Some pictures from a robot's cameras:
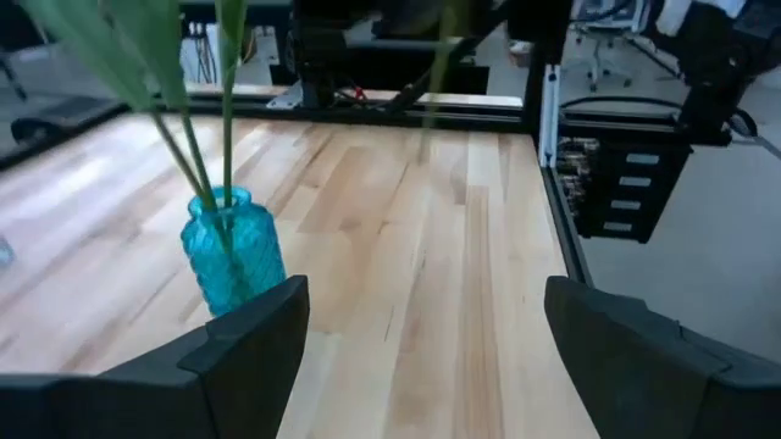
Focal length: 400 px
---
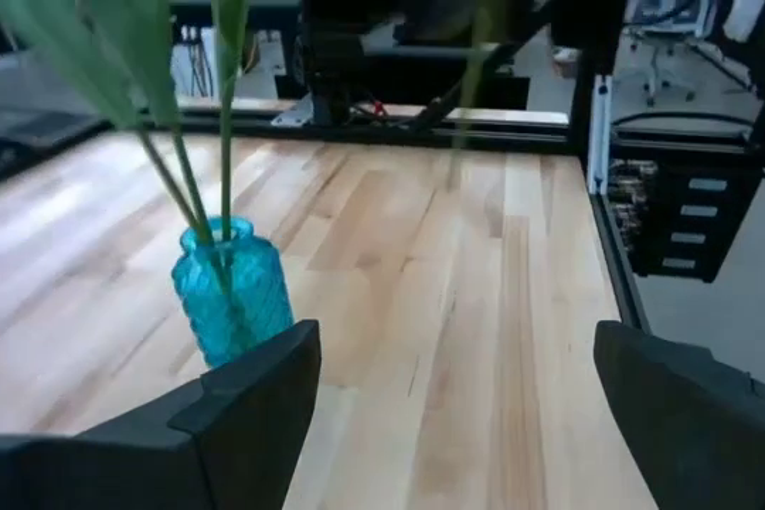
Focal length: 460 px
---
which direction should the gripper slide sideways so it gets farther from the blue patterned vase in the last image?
right
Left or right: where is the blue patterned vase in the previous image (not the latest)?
left
